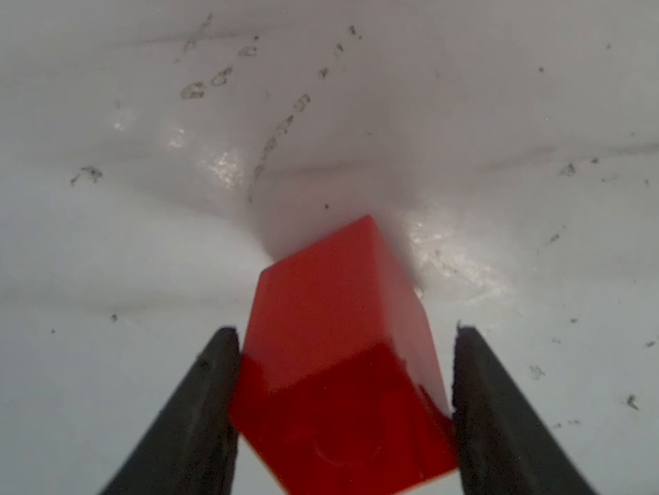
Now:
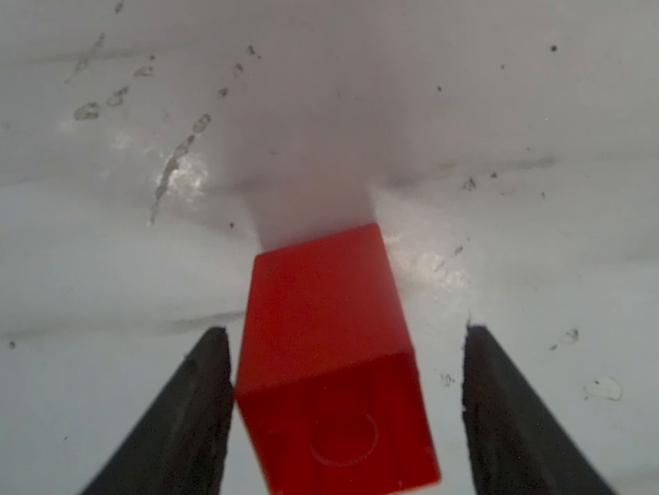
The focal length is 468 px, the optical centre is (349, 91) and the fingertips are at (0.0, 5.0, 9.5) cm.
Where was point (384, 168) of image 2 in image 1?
[480, 151]
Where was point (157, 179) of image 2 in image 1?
[256, 159]
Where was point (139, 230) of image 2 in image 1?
[237, 209]
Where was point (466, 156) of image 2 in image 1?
[566, 140]
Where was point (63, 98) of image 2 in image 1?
[170, 78]
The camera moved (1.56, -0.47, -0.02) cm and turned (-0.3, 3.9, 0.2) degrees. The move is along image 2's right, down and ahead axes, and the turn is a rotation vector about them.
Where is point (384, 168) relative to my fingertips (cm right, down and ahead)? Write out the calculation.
Same point in image 1: (480, 151)
Lens distortion: small
Corrected for the turn = (480, 151) rotated by (0.3, -3.9, -0.2) degrees = (446, 147)
Disparity in x = 446 - 384 = 62 px
Pixels from centre = 446 - 349 = 97 px
Depth = (focal length * move right - pixels from centre * move ahead) / disparity = (468 * 1.56 - 97 * (-0.02)) / 62 = (730.08 - (-1.94)) / 62 = 732.02 / 62 = 11.8 cm
Right of the camera = (x - centre x) * depth / focal length = (384 - 349) * 11.8 / 468 = 0.9 cm
Down from the camera = (y - centre y) * depth / focal length = (168 - 91) * 11.8 / 468 = 1.9 cm
Offset = (right, down, depth) - fingertips = (0.9, 1.9, 11.8) - (0.0, 5.0, 9.5) = (0.9, -3.1, 2.3) cm
Between the fingers? no
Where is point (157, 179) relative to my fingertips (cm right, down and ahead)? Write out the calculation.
Same point in image 1: (256, 159)
Lens distortion: small
Corrected for the turn = (256, 159) rotated by (0.3, -3.9, -0.2) degrees = (223, 158)
Disparity in x = 223 - 157 = 66 px
Pixels from centre = 223 - 349 = -126 px
Depth = (focal length * move right - pixels from centre * move ahead) / disparity = (468 * 1.56 - (-126) * (-0.02)) / 66 = (730.08 - 2.52) / 66 = 727.56 / 66 = 11.0 cm
Right of the camera ~ -4.5 cm
Down from the camera ~ 1.9 cm
Offset = (right, down, depth) - fingertips = (-4.5, 1.9, 11.0) - (0.0, 5.0, 9.5) = (-4.5, -3.1, 1.5) cm
Between the fingers? no
